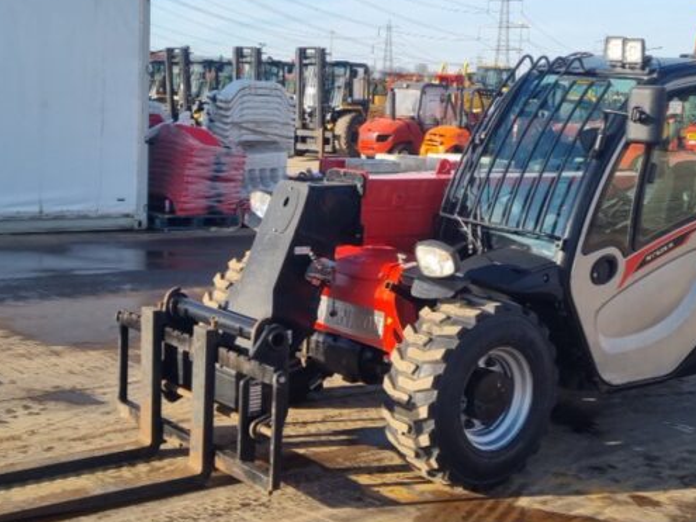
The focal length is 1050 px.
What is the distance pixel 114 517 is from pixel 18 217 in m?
9.62

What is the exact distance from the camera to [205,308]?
200 inches

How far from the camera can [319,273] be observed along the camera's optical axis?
5.17 meters

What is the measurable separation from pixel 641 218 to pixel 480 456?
1600 mm

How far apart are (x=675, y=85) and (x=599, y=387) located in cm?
164

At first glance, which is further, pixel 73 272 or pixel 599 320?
pixel 73 272

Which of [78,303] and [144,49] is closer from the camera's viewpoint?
[78,303]

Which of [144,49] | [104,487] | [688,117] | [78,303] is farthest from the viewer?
[144,49]

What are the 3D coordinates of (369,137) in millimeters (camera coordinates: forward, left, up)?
(26011, -522, 3062)

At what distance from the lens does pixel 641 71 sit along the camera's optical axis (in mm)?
5564

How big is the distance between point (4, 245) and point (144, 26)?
12.1ft

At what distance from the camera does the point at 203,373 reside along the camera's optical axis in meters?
4.76

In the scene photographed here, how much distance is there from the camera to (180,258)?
1229 centimetres

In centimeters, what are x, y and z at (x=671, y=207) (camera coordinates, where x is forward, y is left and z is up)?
(569, -176, 29)

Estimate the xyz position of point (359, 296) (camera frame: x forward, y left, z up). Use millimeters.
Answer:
(5458, -59, -184)

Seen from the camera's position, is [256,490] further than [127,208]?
No

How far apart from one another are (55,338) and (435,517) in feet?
13.7

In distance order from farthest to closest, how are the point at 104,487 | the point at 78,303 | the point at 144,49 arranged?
the point at 144,49 > the point at 78,303 > the point at 104,487

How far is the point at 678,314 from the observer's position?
19.3ft

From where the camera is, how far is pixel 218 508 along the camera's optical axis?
472cm

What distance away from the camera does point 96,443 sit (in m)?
5.49

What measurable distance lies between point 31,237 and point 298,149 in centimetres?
1799

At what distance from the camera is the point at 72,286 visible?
1018 cm
